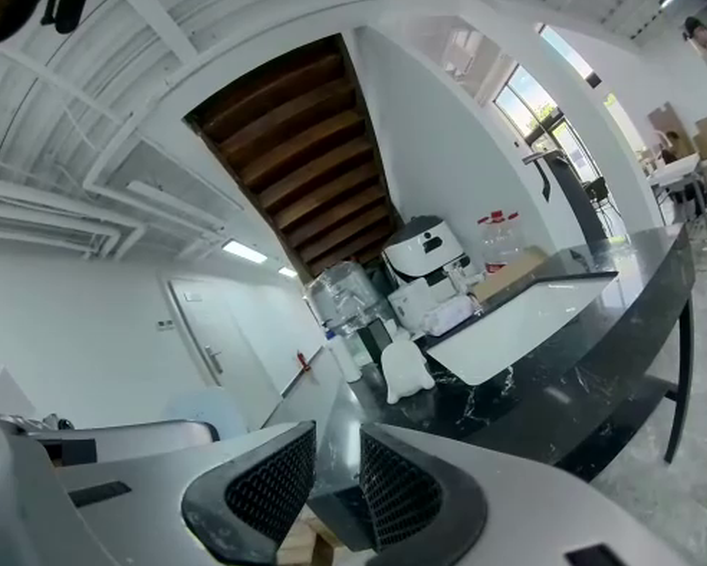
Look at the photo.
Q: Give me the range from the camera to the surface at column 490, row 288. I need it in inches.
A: 27.1 in.
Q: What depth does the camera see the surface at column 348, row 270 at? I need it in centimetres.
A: 164.6 cm.
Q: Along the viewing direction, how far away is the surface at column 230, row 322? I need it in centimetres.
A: 256.4 cm.
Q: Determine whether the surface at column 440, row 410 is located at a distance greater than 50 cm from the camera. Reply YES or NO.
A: NO.
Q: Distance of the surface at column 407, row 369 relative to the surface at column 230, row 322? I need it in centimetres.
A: 279.8 cm.
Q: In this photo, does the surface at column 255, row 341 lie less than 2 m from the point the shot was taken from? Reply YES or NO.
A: NO.
